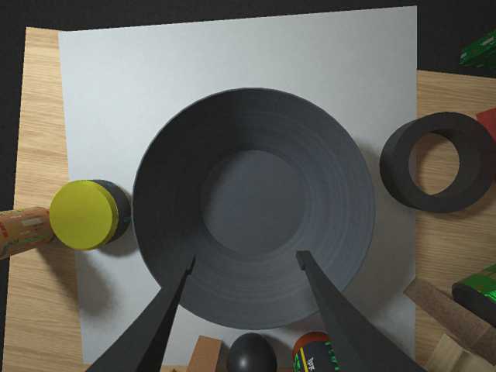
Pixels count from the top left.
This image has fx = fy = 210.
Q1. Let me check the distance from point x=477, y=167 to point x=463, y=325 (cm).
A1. Around 16.5 cm

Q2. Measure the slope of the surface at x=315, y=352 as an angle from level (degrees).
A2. Around 90 degrees

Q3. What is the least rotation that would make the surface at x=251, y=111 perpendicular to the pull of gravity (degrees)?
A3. Around 55 degrees

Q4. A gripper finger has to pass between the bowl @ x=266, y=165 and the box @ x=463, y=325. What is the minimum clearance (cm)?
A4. Around 10.7 cm

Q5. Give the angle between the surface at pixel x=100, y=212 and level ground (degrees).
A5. Around 0 degrees

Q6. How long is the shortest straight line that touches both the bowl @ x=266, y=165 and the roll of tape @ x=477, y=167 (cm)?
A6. Around 6.8 cm

